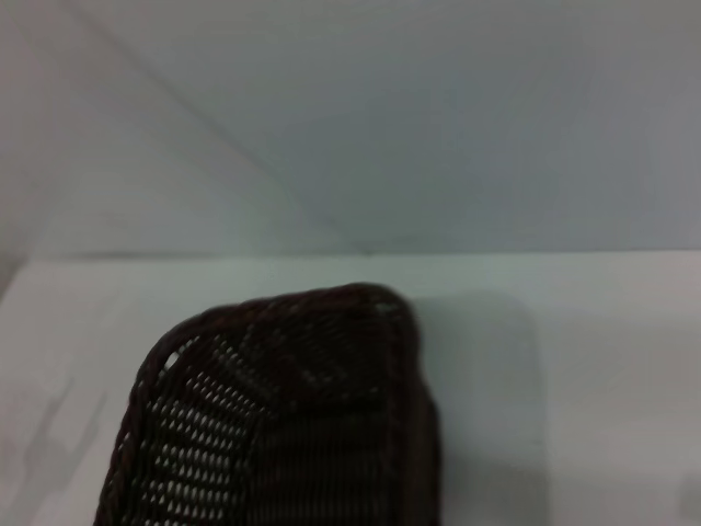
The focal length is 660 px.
Tell me the distance from the camera to the point at (489,80). [cm] Roughly is fine. Answer in a sentence.
Judging by eye, the point at (489,80) is 30 cm from the camera.
The point at (458,504) is how far from the camera? [cm] Roughly is fine. Answer in a sentence.
In this image, the depth of the point at (458,504) is roughly 40 cm.
I need the actual distance from the point at (318,392) to the point at (300,452), not the on-screen one. [cm] Roughly is fine. Answer in a sentence.
The vector from the point at (318,392) to the point at (300,452) has a length of 4 cm.
Check whether the distance from the camera to the point at (554,66) is below 50 cm. Reply YES or NO.
YES
Depth to the point at (210,43), please. [cm] Roughly is fine. Use a full sentence.
The camera's distance to the point at (210,43) comes out to 33 cm.
Estimate how far from the lens the point at (300,452) is. [cm] Roughly is fine. Tell me briefly.
The scene depth at the point at (300,452) is 47 cm.
Estimate how far the point at (210,43) lies from the point at (489,80) in the physical scene. [cm] Roughly is fine. Answer in a sentence.
The distance separating the point at (489,80) and the point at (210,43) is roughly 14 cm.
